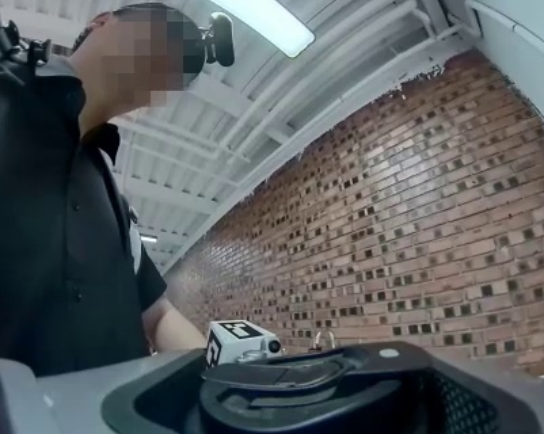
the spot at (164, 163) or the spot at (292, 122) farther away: the spot at (164, 163)
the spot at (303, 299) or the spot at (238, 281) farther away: the spot at (238, 281)
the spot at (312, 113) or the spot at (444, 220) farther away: the spot at (312, 113)
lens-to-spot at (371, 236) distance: 1.0 m
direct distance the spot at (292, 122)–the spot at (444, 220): 1.8 m
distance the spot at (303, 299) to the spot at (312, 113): 1.7 m
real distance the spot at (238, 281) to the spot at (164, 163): 1.9 m
